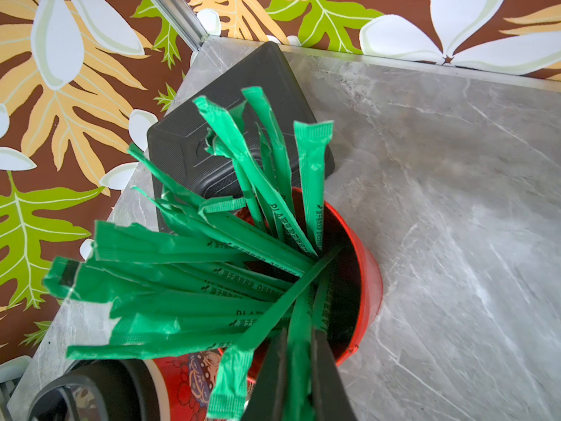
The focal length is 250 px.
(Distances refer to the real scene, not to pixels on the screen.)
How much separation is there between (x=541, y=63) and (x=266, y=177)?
1.087 feet

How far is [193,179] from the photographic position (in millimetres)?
316

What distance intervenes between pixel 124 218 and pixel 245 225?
1.274 feet

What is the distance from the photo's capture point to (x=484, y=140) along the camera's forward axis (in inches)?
9.97

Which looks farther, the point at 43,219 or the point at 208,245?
the point at 43,219

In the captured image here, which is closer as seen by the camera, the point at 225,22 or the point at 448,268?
the point at 448,268

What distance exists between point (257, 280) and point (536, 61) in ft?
1.167

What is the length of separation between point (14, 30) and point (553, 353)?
68.4 centimetres

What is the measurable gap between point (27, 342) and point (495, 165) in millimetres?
797

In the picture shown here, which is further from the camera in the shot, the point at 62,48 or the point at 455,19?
the point at 62,48

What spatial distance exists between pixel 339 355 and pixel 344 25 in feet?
1.228

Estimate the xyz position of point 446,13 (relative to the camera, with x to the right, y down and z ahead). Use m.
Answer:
(0.179, -0.198, 0.257)

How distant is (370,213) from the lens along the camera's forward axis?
0.927 feet

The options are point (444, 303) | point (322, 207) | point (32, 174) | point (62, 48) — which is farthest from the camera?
point (32, 174)

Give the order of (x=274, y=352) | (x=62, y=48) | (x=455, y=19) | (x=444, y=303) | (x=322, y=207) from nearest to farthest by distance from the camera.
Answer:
(x=274, y=352), (x=322, y=207), (x=444, y=303), (x=455, y=19), (x=62, y=48)

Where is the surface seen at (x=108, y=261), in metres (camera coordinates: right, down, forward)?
(-0.078, 0.022, 0.118)

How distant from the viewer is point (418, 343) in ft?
0.770

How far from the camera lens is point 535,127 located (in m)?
0.237

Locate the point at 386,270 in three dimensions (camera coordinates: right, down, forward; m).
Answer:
(0.113, 0.059, 0.261)

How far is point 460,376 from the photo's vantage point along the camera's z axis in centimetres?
21.7

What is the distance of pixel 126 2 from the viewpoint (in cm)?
42.7

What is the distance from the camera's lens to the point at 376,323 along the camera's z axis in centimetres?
25.3

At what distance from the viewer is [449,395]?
0.217m
